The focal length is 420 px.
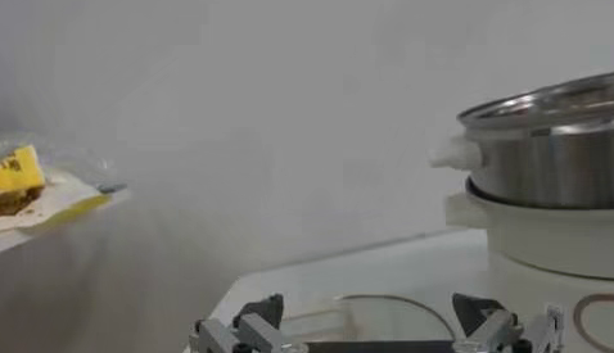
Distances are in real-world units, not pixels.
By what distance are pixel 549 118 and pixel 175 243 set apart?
67.7 cm

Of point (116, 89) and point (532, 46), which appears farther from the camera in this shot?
point (116, 89)

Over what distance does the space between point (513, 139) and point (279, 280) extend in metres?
0.486

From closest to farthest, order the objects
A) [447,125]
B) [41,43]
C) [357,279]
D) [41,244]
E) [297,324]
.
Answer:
[297,324], [357,279], [447,125], [41,43], [41,244]

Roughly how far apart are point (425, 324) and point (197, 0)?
0.592 metres

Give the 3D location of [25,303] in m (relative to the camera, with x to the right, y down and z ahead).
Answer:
(-0.557, 0.253, 0.871)

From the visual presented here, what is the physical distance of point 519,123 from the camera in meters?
0.309

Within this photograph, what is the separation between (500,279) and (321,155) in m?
0.396

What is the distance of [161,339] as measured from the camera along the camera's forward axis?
2.753 feet

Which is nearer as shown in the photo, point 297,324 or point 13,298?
point 297,324

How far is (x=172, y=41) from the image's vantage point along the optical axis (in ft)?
2.363

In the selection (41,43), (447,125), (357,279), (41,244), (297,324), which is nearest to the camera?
(297,324)

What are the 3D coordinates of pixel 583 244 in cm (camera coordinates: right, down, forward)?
(20.5, 5.0, 29.1)

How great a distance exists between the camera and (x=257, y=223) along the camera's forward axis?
2.514 ft

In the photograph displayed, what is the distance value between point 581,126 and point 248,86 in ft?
1.772

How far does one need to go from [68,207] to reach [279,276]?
0.334 metres

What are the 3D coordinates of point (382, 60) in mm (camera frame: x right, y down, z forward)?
(122, -184, 681)

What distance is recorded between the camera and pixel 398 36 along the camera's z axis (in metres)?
0.670

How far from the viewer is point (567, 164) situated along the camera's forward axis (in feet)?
0.933

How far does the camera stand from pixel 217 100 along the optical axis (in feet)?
2.395

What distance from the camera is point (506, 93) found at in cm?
66.3

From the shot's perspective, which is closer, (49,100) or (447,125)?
(447,125)

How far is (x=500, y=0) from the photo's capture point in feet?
2.094
